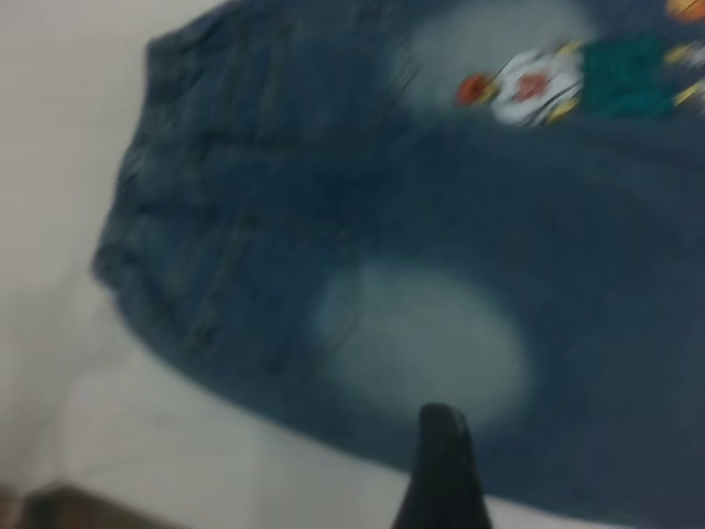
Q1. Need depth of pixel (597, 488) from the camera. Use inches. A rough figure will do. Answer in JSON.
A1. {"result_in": 15}

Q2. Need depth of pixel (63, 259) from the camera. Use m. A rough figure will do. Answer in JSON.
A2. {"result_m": 0.61}

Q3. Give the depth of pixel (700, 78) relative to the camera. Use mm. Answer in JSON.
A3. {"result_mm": 429}

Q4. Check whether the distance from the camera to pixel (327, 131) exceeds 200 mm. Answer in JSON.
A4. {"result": true}

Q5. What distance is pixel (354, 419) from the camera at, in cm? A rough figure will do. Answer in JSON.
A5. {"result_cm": 41}

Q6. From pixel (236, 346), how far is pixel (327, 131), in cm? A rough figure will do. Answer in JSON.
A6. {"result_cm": 18}

